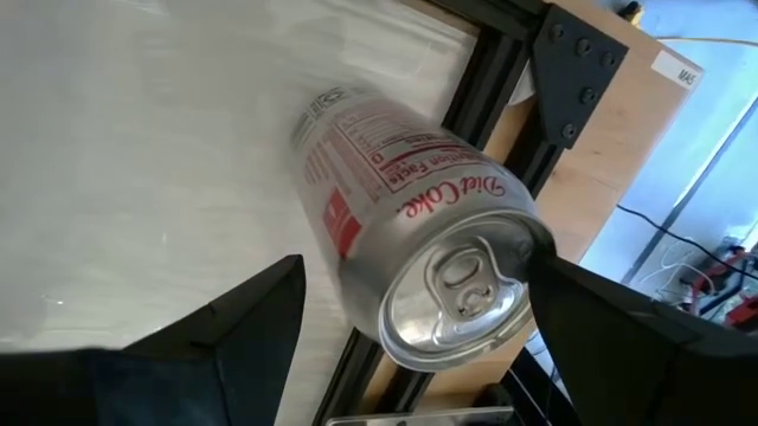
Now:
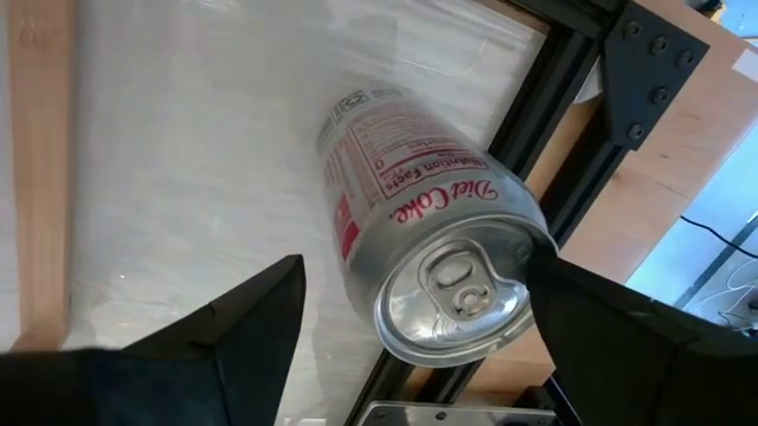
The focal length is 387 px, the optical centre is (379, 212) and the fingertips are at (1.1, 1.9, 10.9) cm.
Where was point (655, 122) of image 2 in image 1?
[585, 121]
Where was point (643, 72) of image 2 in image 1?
[571, 74]
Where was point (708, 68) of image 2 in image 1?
[629, 68]
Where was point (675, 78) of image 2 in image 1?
[600, 79]
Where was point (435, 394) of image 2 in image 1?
[394, 403]
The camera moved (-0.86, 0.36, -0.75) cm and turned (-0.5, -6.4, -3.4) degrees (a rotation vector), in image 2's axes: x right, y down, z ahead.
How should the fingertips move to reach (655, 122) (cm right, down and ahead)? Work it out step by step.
In image 1: (585, 121)
Lens distortion: small
With the camera's turn undone = (585, 121) rotated by (0.5, 6.4, 3.4) degrees = (650, 125)
Parallax in x = 650 − 655 = -5 px, too small to triangulate
Estimated depth ≈ 21.4 cm
Right of the camera ≈ 15.5 cm
Down from the camera ≈ -5.0 cm
Offset = (right, down, depth) − fingertips = (15.5, -5.0, 21.4) − (1.1, 1.9, 10.9) = (14.4, -6.9, 10.5) cm
Between the fingers? no
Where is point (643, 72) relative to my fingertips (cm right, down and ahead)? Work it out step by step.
In image 1: (571, 74)
Lens distortion: small
With the camera's turn undone = (571, 74) rotated by (0.5, 6.4, 3.4) degrees = (638, 75)
Parallax in x = 638 − 643 = -5 px, too small to triangulate
Estimated depth ≈ 19.7 cm
Right of the camera ≈ 13.7 cm
Down from the camera ≈ -7.2 cm
Offset = (right, down, depth) − fingertips = (13.7, -7.2, 19.7) − (1.1, 1.9, 10.9) = (12.6, -9.1, 8.8) cm
Between the fingers? no
